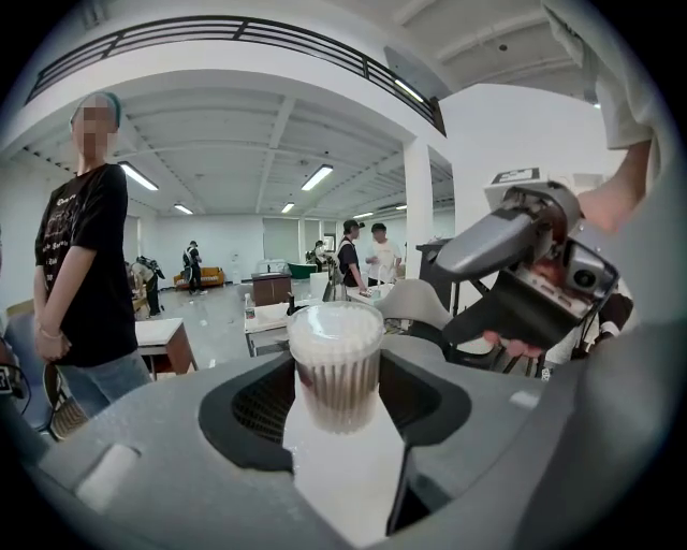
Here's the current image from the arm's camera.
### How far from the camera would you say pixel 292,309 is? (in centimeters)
112.6

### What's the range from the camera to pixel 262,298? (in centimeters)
303.6

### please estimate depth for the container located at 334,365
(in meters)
0.088

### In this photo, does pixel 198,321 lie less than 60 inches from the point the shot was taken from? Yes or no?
no

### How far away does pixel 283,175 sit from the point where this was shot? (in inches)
122.0

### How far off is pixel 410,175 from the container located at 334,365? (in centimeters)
219.8

